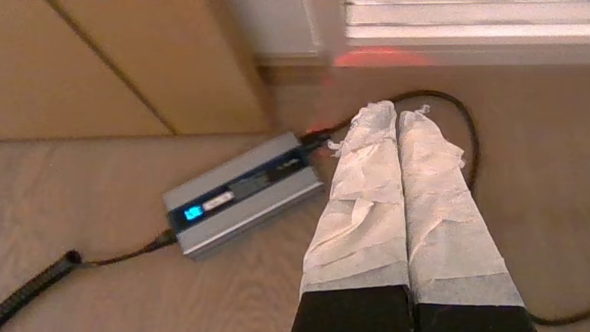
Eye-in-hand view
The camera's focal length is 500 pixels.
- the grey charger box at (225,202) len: 21 centimetres
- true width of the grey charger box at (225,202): 10 centimetres
